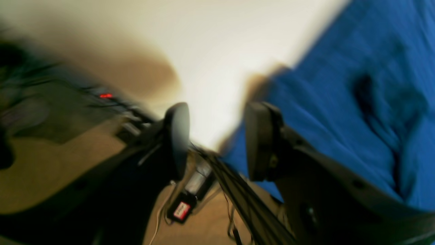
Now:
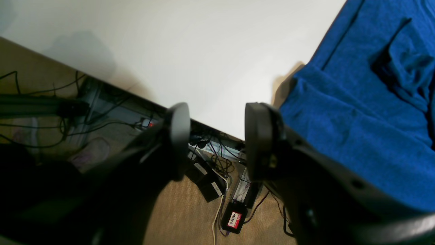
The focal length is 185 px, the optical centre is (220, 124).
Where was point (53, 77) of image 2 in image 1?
out of view
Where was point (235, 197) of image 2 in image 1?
[187, 188]
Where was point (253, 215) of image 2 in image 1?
[201, 208]
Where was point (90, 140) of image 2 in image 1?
[25, 97]
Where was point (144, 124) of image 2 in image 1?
[96, 92]
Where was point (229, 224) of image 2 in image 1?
[175, 213]
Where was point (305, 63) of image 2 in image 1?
[287, 66]
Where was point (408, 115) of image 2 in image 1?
[374, 148]
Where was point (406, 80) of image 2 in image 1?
[383, 112]
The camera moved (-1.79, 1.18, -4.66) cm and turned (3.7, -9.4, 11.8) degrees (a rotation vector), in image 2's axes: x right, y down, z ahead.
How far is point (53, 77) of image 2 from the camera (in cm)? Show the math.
Same point in image 1: out of view, so can't triangulate
Depth by eye ≈ 78.7 cm
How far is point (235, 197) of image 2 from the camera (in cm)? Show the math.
Same point in image 1: (187, 188)
Lens distortion: small
Without the rotation = (187, 188) rotated by (-3.7, 9.4, -11.8) degrees = (232, 203)
Disparity in y = 203 − 197 = 6 px, too small to triangulate
Depth by eye ≈ 94.6 cm
